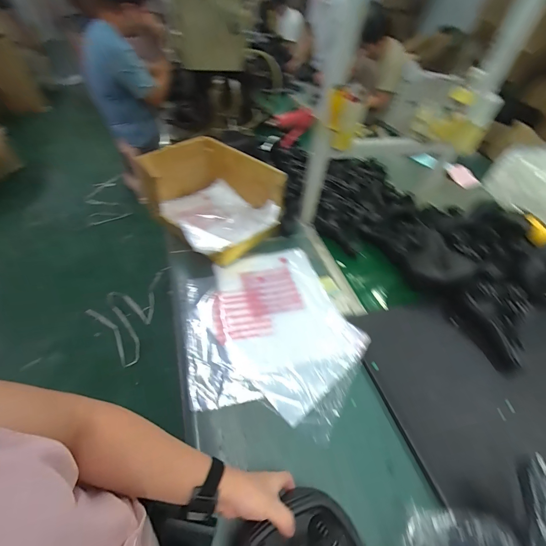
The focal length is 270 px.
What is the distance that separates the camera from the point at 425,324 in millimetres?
750

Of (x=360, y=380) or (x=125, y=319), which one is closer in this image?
(x=360, y=380)

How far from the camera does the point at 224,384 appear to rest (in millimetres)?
637

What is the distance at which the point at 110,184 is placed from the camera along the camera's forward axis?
7.156 ft

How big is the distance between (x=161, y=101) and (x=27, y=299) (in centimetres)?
136.5

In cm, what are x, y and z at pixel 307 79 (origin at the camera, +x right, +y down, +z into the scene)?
(29.6, -169.3, 243.5)

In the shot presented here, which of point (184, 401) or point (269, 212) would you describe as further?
point (269, 212)

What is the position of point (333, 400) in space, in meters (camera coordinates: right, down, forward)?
(0.139, 0.297, 0.638)

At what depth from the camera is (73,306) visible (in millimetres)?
1501

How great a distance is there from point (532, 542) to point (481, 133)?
1.183 metres

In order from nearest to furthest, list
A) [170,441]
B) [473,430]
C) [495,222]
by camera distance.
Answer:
1. [170,441]
2. [473,430]
3. [495,222]

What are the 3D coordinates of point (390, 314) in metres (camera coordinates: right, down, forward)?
(0.326, 0.117, 0.765)

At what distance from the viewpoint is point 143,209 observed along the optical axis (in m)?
2.082

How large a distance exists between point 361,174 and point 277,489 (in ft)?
3.978

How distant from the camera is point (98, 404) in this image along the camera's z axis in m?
0.343

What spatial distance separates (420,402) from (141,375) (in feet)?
4.048

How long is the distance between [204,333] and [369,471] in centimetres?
47.9

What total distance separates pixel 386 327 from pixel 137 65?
6.026ft

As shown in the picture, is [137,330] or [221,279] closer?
[221,279]

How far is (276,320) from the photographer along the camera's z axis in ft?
2.527

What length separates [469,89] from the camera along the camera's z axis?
89.8 centimetres

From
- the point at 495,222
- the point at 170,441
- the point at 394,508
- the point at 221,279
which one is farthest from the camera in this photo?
the point at 495,222

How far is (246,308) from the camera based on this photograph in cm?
79.0
